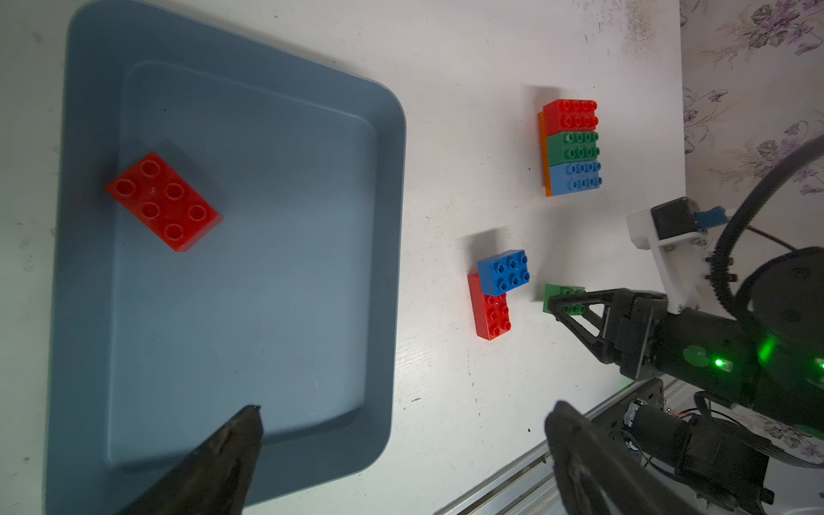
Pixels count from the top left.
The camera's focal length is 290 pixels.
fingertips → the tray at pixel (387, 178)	18.4 cm
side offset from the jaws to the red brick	left: 14.6 cm
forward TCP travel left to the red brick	10.5 cm
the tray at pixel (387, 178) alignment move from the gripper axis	left: 1.7 cm, then up: 3.1 cm
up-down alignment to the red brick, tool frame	up: 3.7 cm
